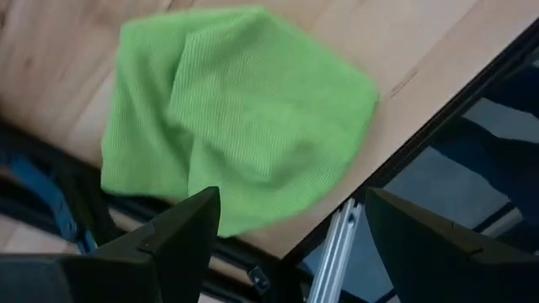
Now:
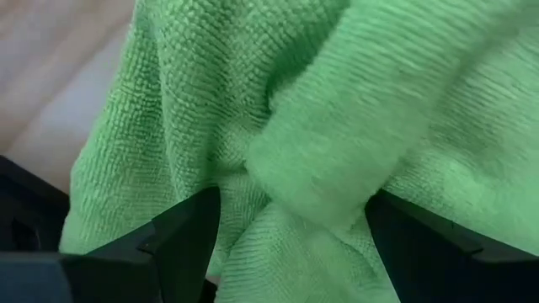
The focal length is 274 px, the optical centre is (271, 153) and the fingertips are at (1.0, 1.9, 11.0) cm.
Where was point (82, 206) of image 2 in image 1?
[110, 158]
